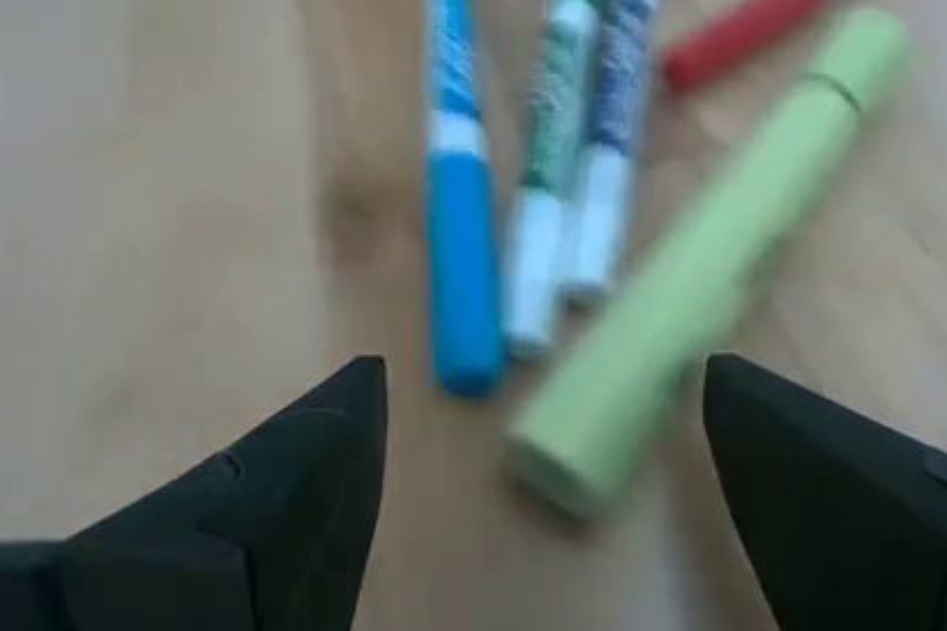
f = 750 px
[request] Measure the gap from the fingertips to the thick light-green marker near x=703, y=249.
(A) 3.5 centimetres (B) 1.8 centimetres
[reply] (A) 3.5 centimetres
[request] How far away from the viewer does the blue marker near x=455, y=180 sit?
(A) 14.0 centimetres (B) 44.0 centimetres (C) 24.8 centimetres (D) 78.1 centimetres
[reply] (A) 14.0 centimetres
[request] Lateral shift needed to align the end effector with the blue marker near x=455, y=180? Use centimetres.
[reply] Left: 1.4 centimetres.
